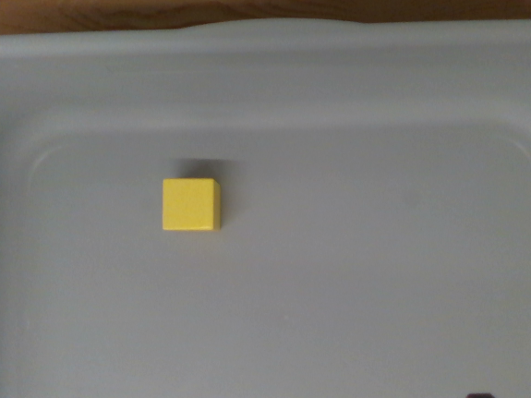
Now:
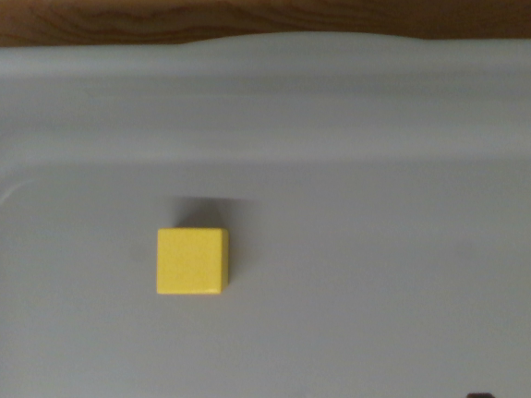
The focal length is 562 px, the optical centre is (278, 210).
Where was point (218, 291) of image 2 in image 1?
[211, 227]
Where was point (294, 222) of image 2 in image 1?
[273, 177]
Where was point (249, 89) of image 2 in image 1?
[232, 64]
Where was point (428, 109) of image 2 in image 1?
[376, 81]
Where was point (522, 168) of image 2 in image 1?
[457, 131]
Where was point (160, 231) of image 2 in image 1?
[165, 180]
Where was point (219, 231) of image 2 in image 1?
[212, 180]
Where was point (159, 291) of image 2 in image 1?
[164, 227]
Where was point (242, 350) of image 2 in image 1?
[232, 281]
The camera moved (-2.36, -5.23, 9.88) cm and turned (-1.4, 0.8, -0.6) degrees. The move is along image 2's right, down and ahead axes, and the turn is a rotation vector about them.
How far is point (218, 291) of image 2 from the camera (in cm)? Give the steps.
Same point in image 1: (211, 227)
Lens distortion: small
Corrected for the turn = (211, 227) rotated by (1.4, -0.8, 0.6) degrees = (203, 213)
Disparity in y = 213 - 291 = -78 px
Pixels from centre = 213 - 210 = 3 px
Depth = (focal length * move down - pixels from centre * move ahead) / disparity = (562 * (-5.23) - 3 * 9.88) / (-78) = (-2939.26 - 29.64) / (-78) = -2968.9 / (-78) = 38.1 cm
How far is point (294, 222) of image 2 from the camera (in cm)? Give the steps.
Same point in image 1: (273, 177)
Lens distortion: small
Corrected for the turn = (273, 177) rotated by (1.4, -0.8, 0.6) degrees = (266, 163)
Disparity in y = 163 - 222 = -59 px
Pixels from centre = 163 - 210 = -47 px
Depth = (focal length * move down - pixels from centre * move ahead) / disparity = (562 * (-5.23) - (-47) * 9.88) / (-59) = (-2939.26 - (-464.36)) / (-59) = -2474.9 / (-59) = 41.9 cm
